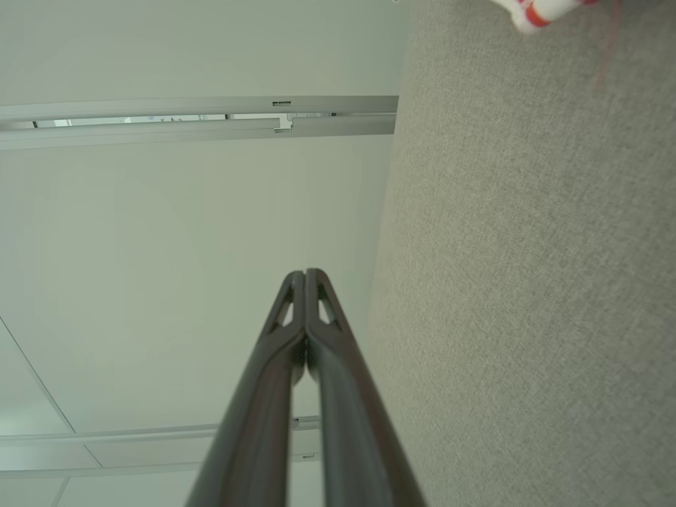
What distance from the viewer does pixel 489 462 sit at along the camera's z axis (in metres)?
0.233

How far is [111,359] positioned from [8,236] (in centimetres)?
43.8

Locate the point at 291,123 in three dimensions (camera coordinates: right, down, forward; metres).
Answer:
(-0.092, -0.260, 0.686)

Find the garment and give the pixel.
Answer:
(538, 13)

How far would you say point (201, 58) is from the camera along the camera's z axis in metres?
0.601

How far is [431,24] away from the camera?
0.283 metres

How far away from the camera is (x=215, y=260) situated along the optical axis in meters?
0.824

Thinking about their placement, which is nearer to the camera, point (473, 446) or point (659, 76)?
point (659, 76)

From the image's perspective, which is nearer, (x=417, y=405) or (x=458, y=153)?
(x=458, y=153)

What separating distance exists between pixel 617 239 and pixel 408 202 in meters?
0.207

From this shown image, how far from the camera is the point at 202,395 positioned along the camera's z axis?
107.8 centimetres

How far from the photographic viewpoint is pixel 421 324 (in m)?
0.319

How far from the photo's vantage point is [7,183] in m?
0.636

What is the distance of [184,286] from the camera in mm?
847

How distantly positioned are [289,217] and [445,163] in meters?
0.563

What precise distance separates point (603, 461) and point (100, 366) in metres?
1.165

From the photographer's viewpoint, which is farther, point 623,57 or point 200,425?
point 200,425

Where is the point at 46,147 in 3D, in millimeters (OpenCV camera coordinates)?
(-582, -214, 618)
